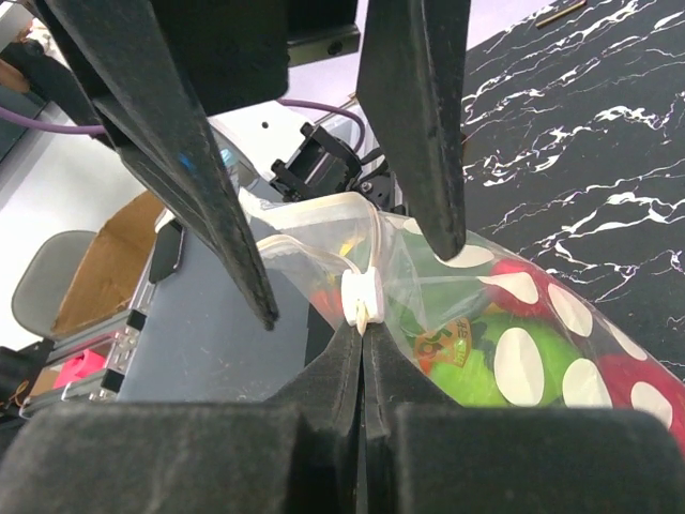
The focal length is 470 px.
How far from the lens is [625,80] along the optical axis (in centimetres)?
43.9

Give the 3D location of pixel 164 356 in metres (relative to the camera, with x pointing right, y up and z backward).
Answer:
(-0.262, -0.147, -0.698)

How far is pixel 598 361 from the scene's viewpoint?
0.629 ft

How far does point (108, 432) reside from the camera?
34 mm

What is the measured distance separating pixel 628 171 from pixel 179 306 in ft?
2.119

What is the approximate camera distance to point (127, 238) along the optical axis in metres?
1.407

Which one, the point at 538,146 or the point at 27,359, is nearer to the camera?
the point at 538,146

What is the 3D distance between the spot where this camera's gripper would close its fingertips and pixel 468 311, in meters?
0.048

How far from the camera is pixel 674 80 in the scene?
404 millimetres

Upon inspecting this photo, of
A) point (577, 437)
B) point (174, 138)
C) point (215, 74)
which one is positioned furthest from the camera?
point (215, 74)

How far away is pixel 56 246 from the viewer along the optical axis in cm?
137.7

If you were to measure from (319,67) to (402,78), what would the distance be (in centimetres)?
73.5

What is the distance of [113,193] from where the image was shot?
238.8cm

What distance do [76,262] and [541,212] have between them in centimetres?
134.2

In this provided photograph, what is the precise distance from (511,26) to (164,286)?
685mm

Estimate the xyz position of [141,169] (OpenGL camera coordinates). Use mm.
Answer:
(-62, 27, -147)

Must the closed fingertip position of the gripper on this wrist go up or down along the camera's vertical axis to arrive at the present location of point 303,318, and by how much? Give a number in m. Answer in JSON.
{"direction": "down", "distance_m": 0.051}

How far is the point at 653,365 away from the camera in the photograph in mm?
213

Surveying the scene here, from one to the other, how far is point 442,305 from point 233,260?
0.283ft

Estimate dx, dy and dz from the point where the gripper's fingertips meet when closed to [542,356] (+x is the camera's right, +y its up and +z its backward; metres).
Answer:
(0.072, -0.018, -0.028)

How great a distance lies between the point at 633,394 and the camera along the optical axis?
0.192 metres

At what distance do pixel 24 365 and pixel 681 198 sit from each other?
1.041 m

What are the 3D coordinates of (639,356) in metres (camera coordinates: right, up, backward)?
(0.142, -0.047, -0.212)

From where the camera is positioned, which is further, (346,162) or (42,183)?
(42,183)

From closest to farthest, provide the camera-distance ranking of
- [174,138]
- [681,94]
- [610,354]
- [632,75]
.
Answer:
[174,138], [610,354], [681,94], [632,75]

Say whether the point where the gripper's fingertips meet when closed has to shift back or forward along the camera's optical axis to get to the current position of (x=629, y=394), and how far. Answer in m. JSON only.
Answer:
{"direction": "forward", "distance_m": 0.042}
